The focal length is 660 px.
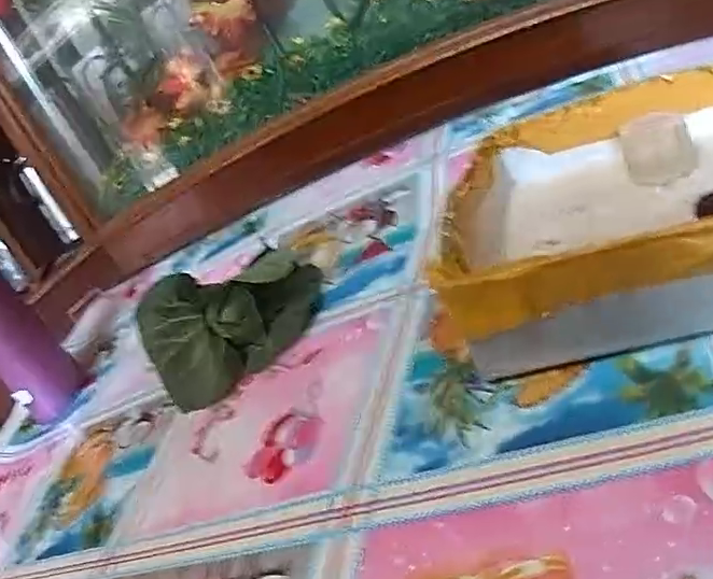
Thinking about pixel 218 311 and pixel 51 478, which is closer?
pixel 218 311

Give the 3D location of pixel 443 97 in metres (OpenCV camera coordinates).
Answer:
(0.148, -0.364, 1.199)

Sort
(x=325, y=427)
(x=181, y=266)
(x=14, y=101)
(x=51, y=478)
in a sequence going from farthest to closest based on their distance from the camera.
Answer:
(x=14, y=101) > (x=181, y=266) > (x=51, y=478) > (x=325, y=427)

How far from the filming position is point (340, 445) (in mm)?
269

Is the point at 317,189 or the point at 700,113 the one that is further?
the point at 317,189

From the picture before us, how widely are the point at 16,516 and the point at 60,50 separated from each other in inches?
50.61

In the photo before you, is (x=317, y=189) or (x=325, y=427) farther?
(x=317, y=189)

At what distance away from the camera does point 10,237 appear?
1588mm

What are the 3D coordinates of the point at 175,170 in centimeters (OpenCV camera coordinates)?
(-41.2, -28.1, 145.4)

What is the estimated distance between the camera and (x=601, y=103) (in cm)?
35.1

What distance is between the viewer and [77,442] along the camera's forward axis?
452 millimetres

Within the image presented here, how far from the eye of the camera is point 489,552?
0.606 feet

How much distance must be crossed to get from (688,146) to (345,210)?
10.01 inches

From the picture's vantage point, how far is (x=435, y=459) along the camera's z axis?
23.2 centimetres

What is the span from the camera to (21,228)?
5.266 ft

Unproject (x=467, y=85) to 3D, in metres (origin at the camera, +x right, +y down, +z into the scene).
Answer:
(0.190, -0.383, 1.175)

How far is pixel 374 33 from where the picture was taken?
125.1 cm

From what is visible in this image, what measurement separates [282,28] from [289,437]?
3.862 feet

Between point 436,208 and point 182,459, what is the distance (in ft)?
0.720

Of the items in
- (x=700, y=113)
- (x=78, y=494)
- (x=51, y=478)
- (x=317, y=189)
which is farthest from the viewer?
(x=317, y=189)

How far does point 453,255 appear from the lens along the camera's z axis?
26.2 centimetres

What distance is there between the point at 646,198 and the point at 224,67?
1.171m

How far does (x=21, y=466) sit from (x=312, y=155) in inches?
36.75
